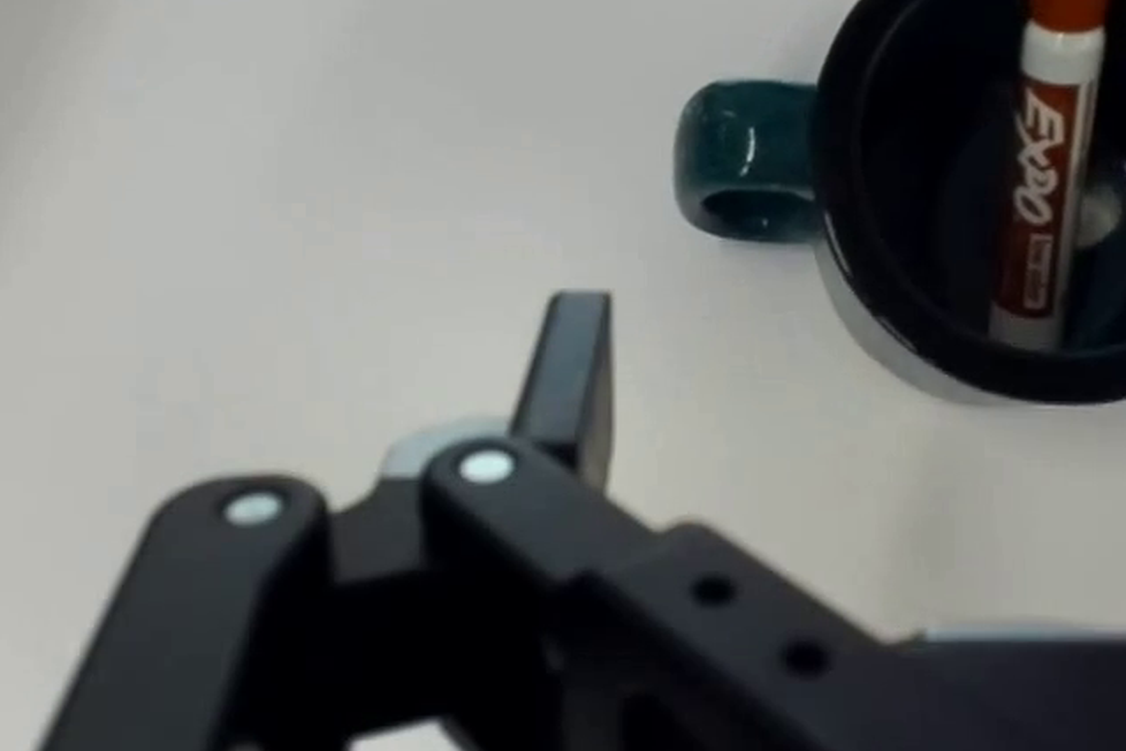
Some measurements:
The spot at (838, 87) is 0.089m above the table.
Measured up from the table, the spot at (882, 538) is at 0.000m.
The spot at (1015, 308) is 0.041m above the table.
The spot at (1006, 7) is 0.078m above the table.
